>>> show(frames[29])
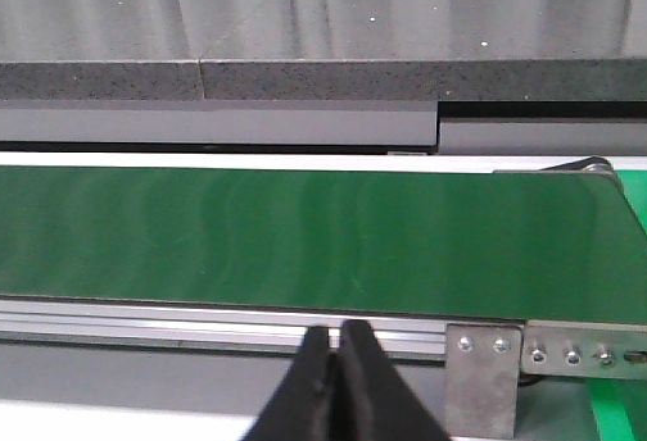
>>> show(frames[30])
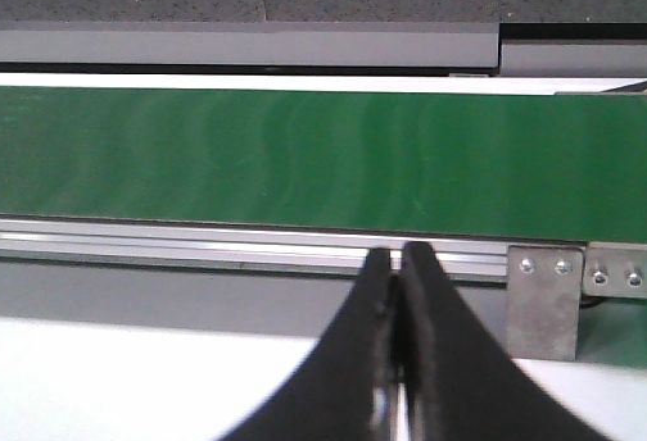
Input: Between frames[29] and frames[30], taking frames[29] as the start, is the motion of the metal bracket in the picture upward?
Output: Yes
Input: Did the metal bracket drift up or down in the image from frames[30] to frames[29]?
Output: Down
